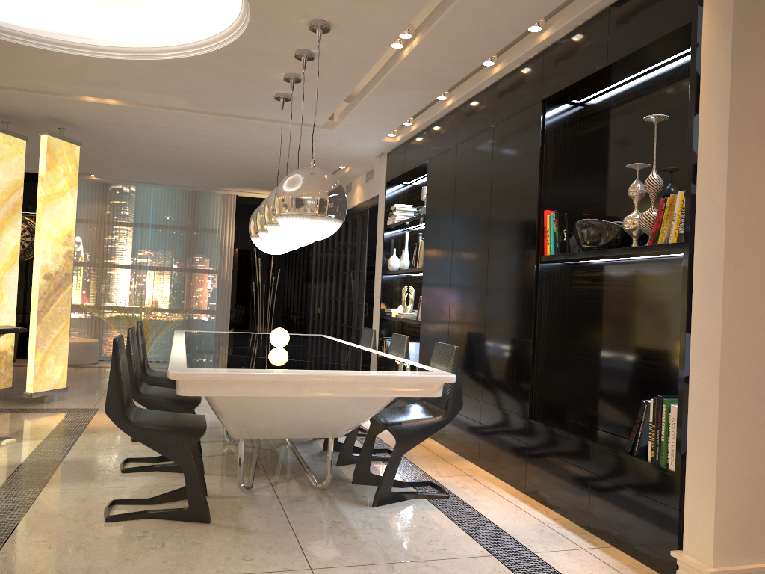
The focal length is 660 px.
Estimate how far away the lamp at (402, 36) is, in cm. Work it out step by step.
Edges: (411, 27), (393, 48)
Actual size ≈ 16.9 cm
Apparent size = √((411 − 393)² + (48 − 27)²) = 28 px
Distance = focal length × actual size / apparent size = 660 × 16.9 / 28 = 398.4 cm
